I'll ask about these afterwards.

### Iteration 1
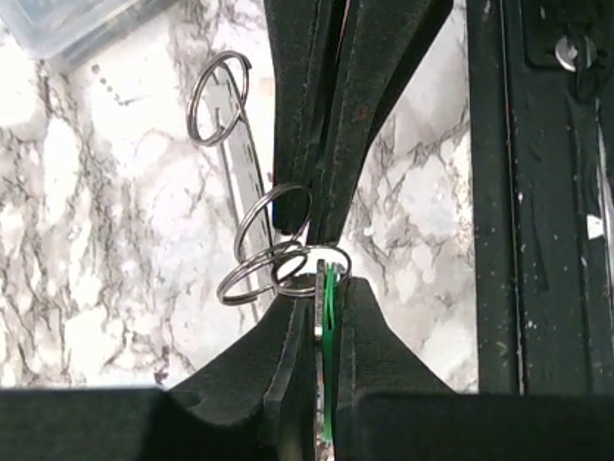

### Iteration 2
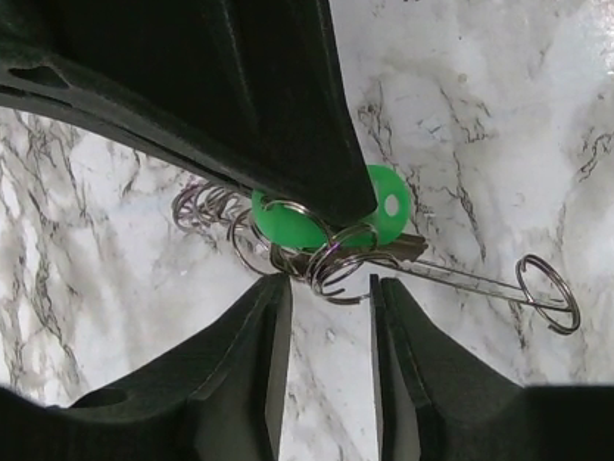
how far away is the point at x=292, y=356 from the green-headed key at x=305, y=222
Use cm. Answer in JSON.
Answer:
{"answer_cm": 14.3}
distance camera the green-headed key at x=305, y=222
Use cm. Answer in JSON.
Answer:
{"answer_cm": 14.4}
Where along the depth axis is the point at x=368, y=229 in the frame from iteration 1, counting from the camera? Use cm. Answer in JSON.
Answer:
{"answer_cm": 39.7}
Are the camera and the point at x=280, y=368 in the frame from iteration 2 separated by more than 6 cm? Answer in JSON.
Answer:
{"answer": true}
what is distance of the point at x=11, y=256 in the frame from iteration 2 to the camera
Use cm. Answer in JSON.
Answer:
{"answer_cm": 32.8}
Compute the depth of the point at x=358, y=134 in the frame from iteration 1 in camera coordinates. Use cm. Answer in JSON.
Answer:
{"answer_cm": 12.3}
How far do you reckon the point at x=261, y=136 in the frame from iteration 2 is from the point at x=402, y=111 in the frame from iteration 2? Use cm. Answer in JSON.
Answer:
{"answer_cm": 13.7}
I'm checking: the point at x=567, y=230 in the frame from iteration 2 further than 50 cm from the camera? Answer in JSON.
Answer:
{"answer": false}
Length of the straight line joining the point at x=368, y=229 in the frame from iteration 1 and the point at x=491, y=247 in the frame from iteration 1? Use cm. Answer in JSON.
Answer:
{"answer_cm": 8.6}
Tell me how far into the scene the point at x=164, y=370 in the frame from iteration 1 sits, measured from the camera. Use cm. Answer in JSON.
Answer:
{"answer_cm": 38.9}
